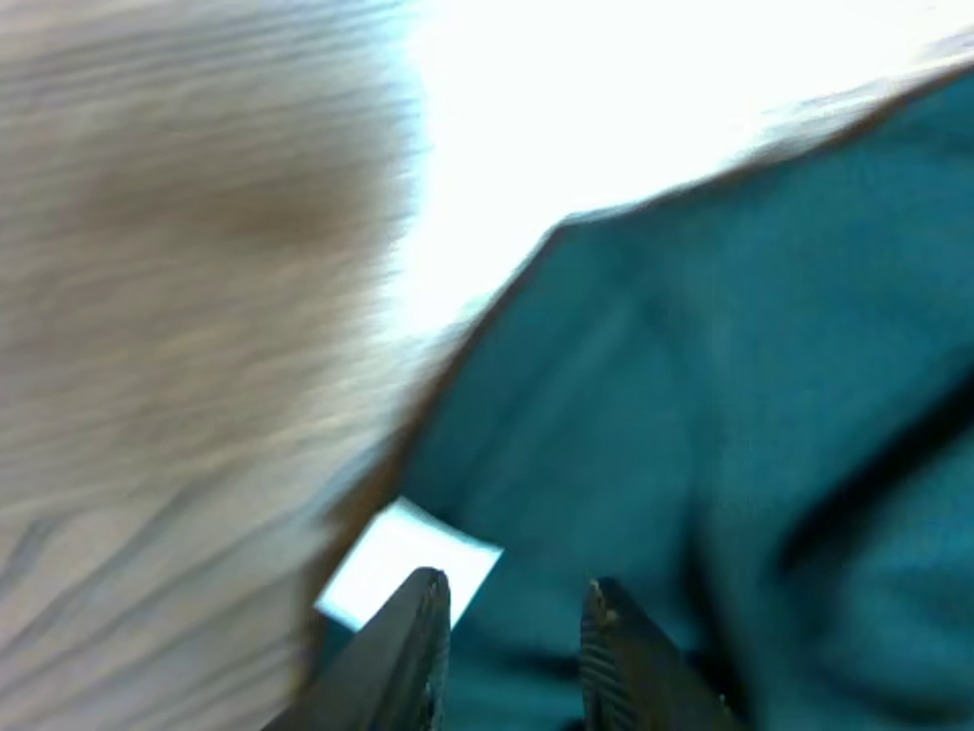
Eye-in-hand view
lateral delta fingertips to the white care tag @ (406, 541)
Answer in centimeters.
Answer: 2.6cm to the left
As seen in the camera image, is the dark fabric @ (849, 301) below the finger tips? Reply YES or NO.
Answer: NO
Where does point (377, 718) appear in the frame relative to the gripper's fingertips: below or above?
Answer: below
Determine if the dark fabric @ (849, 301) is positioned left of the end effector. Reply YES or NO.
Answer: NO
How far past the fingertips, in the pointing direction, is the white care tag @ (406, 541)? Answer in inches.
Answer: about 2.1in
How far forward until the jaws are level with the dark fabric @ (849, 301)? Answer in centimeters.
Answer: about 8.7cm
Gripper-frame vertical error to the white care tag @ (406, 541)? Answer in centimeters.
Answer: 3.5cm down
